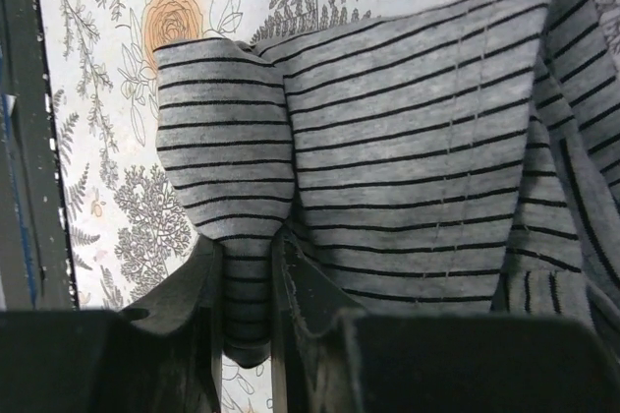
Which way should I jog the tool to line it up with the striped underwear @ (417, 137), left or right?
right

